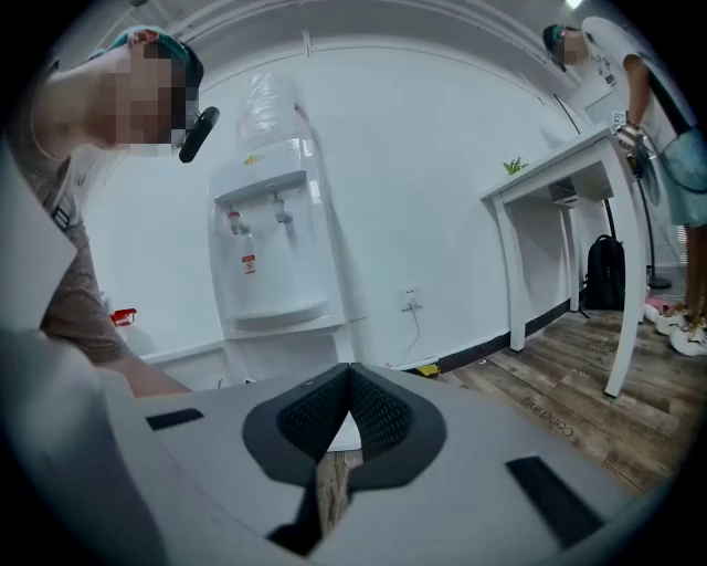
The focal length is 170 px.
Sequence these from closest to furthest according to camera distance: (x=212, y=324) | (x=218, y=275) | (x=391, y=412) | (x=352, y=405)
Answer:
(x=391, y=412) < (x=352, y=405) < (x=218, y=275) < (x=212, y=324)

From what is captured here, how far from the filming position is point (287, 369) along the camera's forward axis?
0.380 metres

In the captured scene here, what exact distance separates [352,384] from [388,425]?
3.9 cm

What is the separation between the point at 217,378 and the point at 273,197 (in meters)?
0.485

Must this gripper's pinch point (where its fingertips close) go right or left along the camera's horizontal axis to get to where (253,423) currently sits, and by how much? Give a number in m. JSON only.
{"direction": "left", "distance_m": 0.028}

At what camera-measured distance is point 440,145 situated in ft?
2.033

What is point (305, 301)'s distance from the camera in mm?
353

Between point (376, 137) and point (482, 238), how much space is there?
659 mm

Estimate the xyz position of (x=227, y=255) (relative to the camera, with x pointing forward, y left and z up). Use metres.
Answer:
(0.345, 0.304, 0.060)

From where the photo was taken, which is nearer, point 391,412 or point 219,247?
point 391,412

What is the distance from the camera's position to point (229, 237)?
349 mm

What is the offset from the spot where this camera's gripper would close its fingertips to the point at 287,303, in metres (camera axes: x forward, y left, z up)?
(0.249, 0.139, 0.003)

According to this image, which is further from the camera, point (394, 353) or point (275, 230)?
point (394, 353)

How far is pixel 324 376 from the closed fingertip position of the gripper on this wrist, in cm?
2.1

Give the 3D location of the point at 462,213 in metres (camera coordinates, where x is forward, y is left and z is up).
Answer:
(0.626, -0.478, 0.294)

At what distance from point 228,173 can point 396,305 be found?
26.50 inches

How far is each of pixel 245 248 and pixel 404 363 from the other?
684mm

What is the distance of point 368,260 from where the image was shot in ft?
2.020

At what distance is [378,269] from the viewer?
61.7 centimetres

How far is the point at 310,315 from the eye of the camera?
320mm

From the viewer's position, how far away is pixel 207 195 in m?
0.318

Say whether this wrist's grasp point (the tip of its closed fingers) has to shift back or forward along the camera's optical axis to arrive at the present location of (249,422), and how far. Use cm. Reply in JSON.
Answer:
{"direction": "back", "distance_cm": 6.5}

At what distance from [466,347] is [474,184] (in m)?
0.765

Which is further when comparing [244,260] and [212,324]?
[212,324]

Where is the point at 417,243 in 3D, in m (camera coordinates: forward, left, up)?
(0.621, -0.250, 0.146)

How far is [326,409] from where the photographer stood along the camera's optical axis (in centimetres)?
7.7

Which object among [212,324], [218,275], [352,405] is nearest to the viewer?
[352,405]
